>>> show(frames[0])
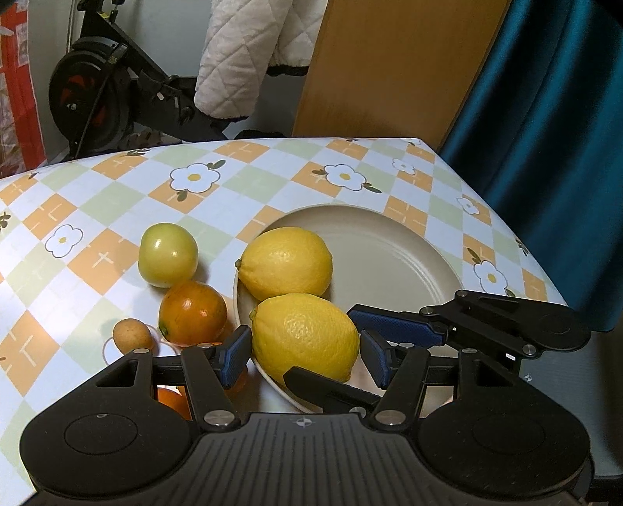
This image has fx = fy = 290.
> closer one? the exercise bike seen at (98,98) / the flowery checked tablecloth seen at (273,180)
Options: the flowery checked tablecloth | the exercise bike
the flowery checked tablecloth
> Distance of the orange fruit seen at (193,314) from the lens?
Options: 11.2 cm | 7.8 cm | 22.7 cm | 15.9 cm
15.9 cm
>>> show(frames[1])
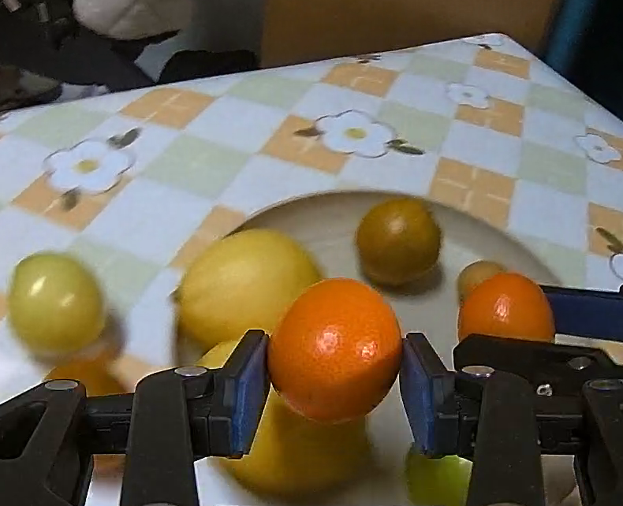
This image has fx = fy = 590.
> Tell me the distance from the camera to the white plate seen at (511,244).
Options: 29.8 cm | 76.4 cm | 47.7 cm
29.8 cm
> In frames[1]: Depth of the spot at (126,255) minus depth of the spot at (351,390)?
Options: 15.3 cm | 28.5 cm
15.3 cm
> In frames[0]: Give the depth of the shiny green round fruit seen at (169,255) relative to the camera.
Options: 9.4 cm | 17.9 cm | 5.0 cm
17.9 cm
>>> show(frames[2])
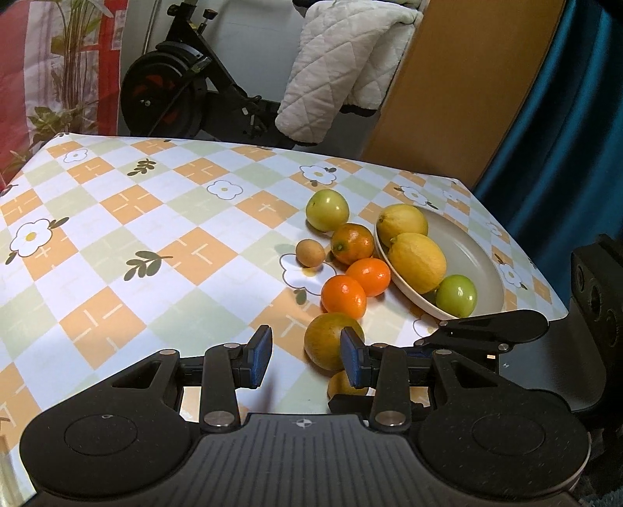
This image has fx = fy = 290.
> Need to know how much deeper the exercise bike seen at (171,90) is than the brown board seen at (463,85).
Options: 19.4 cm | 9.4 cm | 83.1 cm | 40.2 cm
40.2 cm
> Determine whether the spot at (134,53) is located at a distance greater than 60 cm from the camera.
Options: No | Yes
Yes
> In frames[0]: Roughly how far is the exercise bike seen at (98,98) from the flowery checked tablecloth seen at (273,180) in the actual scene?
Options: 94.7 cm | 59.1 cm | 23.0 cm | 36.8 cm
94.7 cm
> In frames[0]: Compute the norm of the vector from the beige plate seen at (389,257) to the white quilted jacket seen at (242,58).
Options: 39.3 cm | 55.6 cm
55.6 cm
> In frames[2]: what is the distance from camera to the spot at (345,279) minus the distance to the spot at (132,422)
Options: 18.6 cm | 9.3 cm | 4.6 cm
18.6 cm
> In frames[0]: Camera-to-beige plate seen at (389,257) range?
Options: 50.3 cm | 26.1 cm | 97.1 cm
26.1 cm
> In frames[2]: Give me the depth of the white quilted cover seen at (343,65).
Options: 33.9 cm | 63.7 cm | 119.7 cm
63.7 cm
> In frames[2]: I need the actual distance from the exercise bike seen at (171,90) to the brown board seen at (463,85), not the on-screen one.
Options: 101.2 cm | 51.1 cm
101.2 cm
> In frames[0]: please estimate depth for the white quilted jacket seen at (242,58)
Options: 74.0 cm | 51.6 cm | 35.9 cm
51.6 cm
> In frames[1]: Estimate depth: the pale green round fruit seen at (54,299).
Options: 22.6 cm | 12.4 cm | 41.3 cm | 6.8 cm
22.6 cm
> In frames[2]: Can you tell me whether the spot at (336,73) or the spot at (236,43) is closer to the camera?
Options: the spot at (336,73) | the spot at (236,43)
the spot at (336,73)
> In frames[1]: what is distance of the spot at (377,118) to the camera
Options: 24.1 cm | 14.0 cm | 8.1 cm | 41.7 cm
41.7 cm
